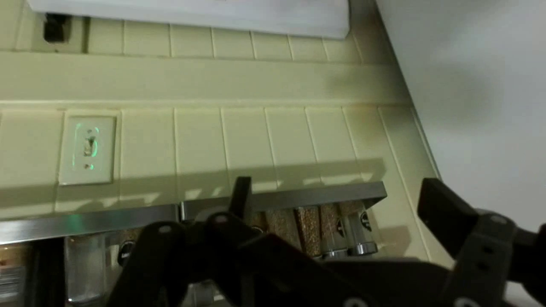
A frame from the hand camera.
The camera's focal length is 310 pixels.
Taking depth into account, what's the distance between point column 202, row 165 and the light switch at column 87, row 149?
17.7 centimeters
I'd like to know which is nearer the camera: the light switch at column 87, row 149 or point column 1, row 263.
point column 1, row 263
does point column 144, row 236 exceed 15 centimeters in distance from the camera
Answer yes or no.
no
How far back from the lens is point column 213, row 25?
63.8 centimeters
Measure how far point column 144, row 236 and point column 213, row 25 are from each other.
61.3 centimeters
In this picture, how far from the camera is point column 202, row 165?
51.9 centimeters
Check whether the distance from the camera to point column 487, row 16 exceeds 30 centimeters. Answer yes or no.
yes
